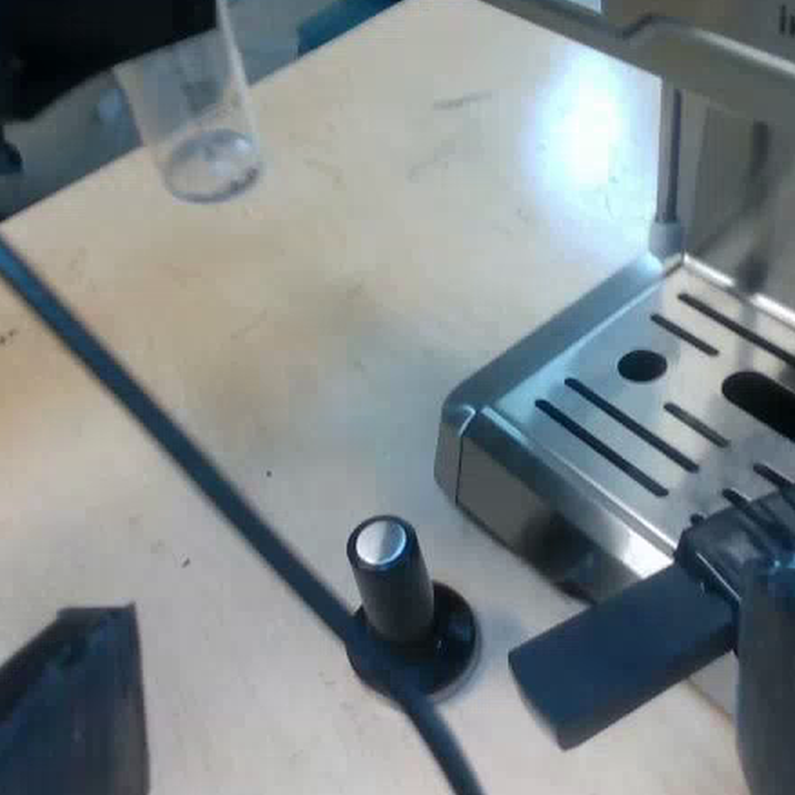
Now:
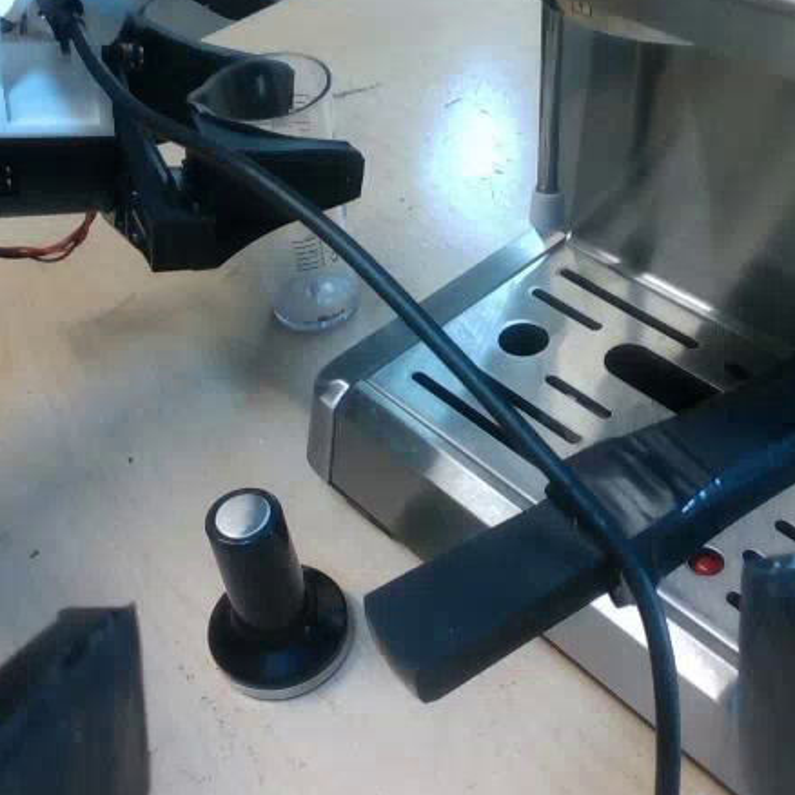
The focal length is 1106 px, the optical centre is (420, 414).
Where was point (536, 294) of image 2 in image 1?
[654, 319]
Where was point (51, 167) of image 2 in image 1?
moved
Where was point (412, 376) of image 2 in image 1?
[536, 403]
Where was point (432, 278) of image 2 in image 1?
[551, 295]
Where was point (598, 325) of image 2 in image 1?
[715, 351]
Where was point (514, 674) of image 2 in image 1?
hidden
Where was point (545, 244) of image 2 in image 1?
[662, 267]
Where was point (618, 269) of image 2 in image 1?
[733, 292]
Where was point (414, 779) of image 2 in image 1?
[541, 787]
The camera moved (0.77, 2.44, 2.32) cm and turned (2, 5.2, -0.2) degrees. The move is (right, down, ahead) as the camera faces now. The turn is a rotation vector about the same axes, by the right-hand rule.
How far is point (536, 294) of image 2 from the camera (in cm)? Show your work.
In image 1: (654, 319)
Lens distortion: small
Without the rotation = (654, 319) rotated by (-2, -5.2, 0.2) degrees = (551, 360)
Parallax in y = 360 - 294 = 66 px
Pixels from centre = 360 - 414 = -54 px
Depth = (focal length · move down - pixels from centre · move ahead) / parallax = (1106 · 2.44 - (-54) · 2.32) / 66 = (2698.64 - (-125.28)) / 66 = 2823.92 / 66 = 42.8 cm
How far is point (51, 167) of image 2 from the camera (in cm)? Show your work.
In image 1: it moved, so can't triangulate
Estimated depth ≈ 39.0 cm
